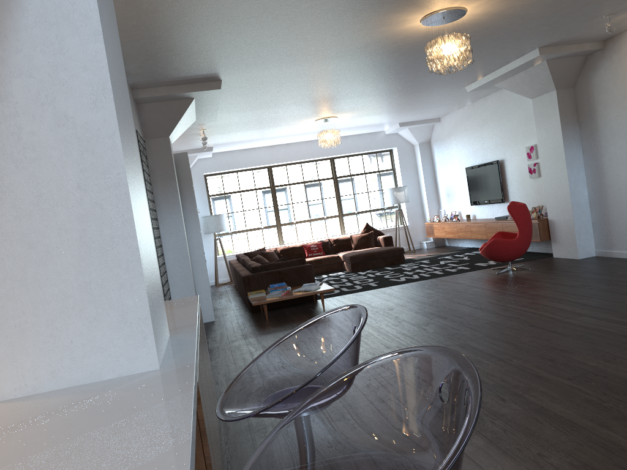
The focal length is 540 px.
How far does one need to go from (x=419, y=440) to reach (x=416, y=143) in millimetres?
12592

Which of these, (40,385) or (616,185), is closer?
(40,385)

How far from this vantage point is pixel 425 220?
1346cm

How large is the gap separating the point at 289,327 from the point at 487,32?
13.3 feet

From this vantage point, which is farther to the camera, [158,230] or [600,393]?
[158,230]

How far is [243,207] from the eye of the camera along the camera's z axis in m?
12.9

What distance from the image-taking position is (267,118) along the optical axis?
917 cm

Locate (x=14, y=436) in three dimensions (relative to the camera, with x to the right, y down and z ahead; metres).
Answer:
(-0.78, 0.53, 1.42)

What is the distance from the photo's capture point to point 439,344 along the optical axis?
4.74 metres

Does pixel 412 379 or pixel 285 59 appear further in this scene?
pixel 285 59

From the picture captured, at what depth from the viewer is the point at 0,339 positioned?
5.89ft

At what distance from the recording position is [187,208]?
7.61m

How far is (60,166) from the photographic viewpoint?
1823mm

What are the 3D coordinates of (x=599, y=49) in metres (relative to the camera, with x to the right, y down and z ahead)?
(3.90, -2.53, 7.39)

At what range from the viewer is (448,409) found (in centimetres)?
102

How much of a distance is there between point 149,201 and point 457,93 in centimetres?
607

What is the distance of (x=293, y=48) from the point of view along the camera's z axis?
5.52m

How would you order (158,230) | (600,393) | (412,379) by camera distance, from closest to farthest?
(412,379)
(600,393)
(158,230)

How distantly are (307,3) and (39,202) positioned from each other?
3.24 meters

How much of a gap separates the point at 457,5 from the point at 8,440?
4.95m

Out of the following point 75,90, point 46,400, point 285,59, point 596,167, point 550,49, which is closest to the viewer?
point 46,400

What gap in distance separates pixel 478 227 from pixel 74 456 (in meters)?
10.1

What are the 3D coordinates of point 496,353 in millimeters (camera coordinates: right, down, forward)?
(1433, 929, 4256)
